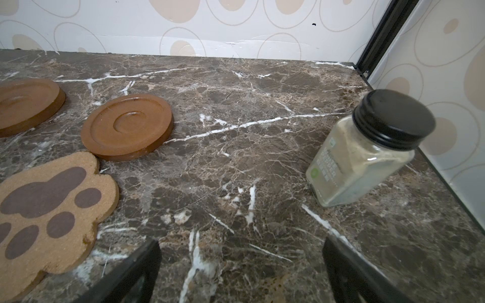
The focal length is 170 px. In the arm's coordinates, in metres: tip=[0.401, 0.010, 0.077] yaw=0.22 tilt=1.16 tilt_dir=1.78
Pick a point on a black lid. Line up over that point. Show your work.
Black lid: pixel (393, 119)
Going straight down, the gripper lands at: (237, 266)
Offset right in the picture ≈ 0.092 m
Offset up in the picture ≈ 0.057 m
Picture right, in the arm's axes = (cos(yaw), sin(yaw)) = (cos(0.22), sin(0.22)) = (0.976, 0.218)
Picture up, in the arm's axes = (-sin(yaw), cos(yaw)) = (-0.218, 0.976)
Move = offset right · picture right + offset up · picture up = 0.092 · (0.976, 0.218) + 0.057 · (-0.218, 0.976) = (0.077, 0.076) m
New position = tip + move = (0.401, 0.010) + (0.077, 0.076) = (0.478, 0.086) m
Distance to move = √(0.077² + 0.076²) = 0.108 m
Already lined up (within 0.02 m)? 0.108 ≥ 0.02, so no
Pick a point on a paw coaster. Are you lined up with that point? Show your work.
Paw coaster: pixel (56, 199)
Going straight down, the gripper lands at: (237, 266)
Offset right in the picture ≈ -0.177 m
Offset up in the picture ≈ 0.050 m
Picture right, in the arm's axes = (cos(yaw), sin(yaw)) = (cos(0.22), sin(0.22)) = (0.976, 0.218)
Picture up, in the arm's axes = (-sin(yaw), cos(yaw)) = (-0.218, 0.976)
Move = offset right · picture right + offset up · picture up = -0.177 · (0.976, 0.218) + 0.050 · (-0.218, 0.976) = (-0.184, 0.010) m
New position = tip + move = (0.401, 0.010) + (-0.184, 0.010) = (0.217, 0.020) m
Distance to move = √((-0.184)² + 0.010²) = 0.184 m
Lined up (within 0.02 m)? 0.184 ≥ 0.02, so no
